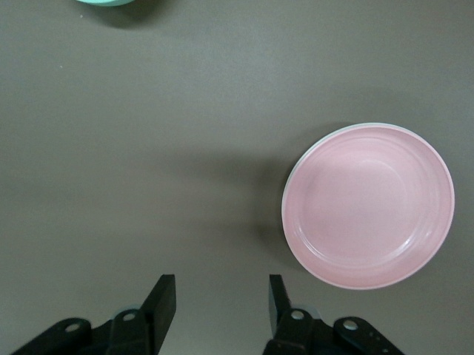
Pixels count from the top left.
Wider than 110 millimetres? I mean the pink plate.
yep

